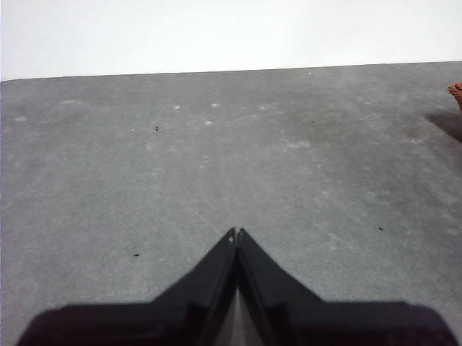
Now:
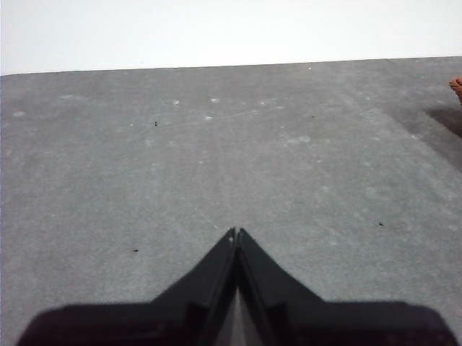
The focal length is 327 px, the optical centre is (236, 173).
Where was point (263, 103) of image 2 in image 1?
[263, 108]
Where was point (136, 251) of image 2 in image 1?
[137, 255]
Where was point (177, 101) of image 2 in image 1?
[178, 106]
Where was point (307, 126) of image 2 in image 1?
[307, 131]
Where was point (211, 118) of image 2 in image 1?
[211, 123]
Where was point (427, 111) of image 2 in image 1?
[427, 116]
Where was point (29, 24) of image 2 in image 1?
[32, 30]
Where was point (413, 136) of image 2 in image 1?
[412, 141]
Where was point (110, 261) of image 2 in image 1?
[111, 265]
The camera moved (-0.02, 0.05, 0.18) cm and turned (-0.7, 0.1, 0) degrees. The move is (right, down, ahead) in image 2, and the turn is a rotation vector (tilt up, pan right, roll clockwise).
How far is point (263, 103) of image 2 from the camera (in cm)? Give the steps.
Match in image 1: (263, 108)
Lens distortion: small
Without the rotation = (263, 108) rotated by (0.7, -0.1, 0) degrees = (262, 104)
Parallax in x = 262 − 263 = -1 px, too small to triangulate
Depth ≈ 53.6 cm
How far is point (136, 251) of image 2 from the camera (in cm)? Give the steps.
Match in image 1: (137, 255)
Lens distortion: small
Without the rotation = (137, 255) rotated by (0.7, -0.1, 0) degrees = (137, 251)
Parallax in x = 137 − 136 = 1 px, too small to triangulate
Depth ≈ 27.0 cm
